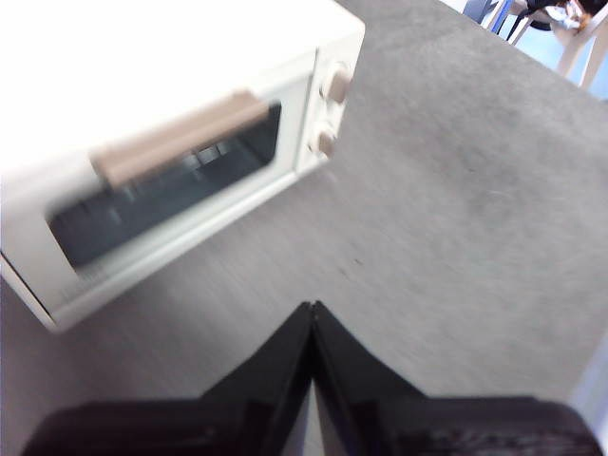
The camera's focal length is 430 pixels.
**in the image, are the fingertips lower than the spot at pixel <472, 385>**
no

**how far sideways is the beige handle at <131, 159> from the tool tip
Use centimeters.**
12 centimetres to the left

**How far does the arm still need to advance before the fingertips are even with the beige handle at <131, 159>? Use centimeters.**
18 centimetres

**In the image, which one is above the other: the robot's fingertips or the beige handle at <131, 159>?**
the beige handle at <131, 159>

